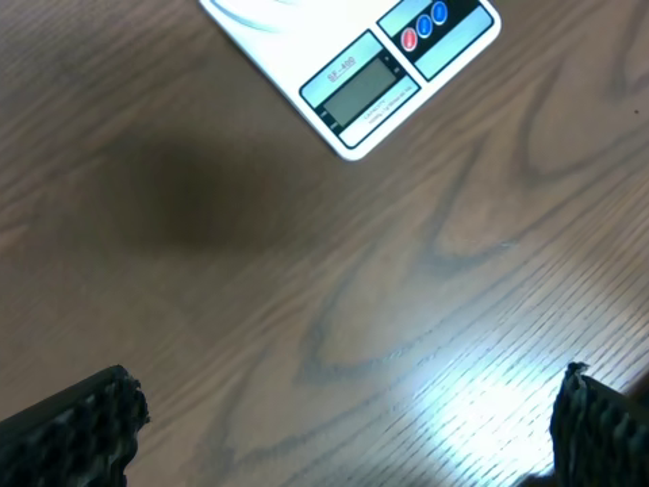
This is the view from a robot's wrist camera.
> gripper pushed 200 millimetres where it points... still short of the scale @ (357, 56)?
Yep.
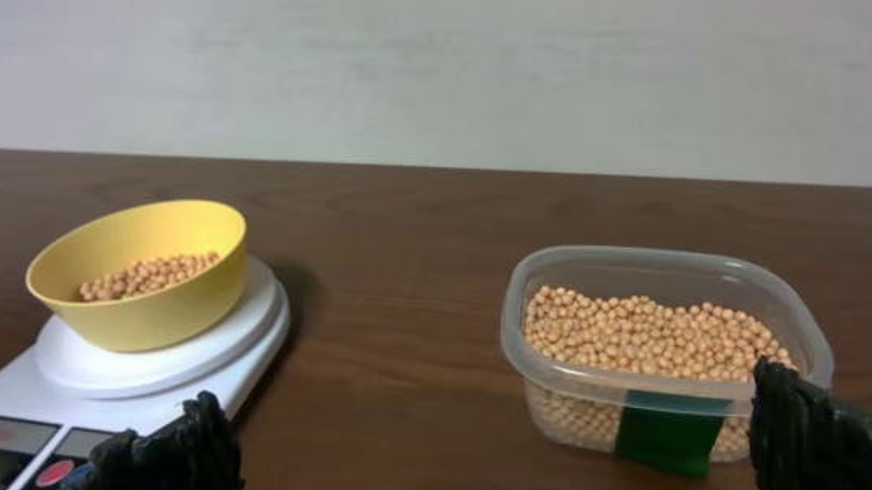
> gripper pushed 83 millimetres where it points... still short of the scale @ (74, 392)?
Yep.
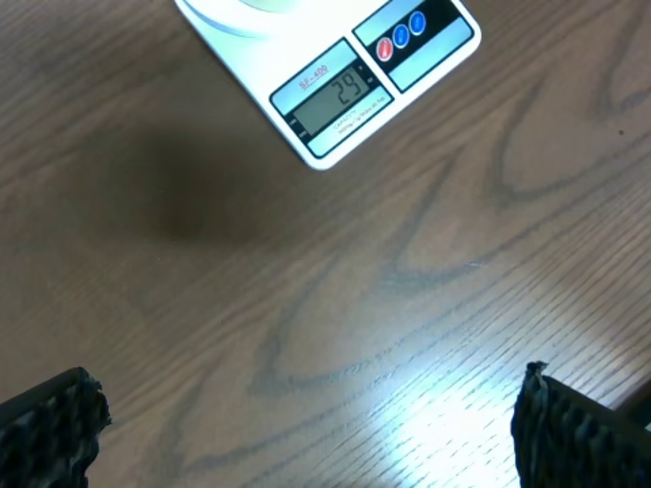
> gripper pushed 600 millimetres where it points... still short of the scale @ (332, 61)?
Nope.
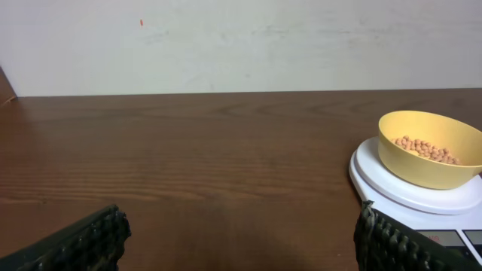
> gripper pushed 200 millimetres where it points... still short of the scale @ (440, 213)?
Nope.
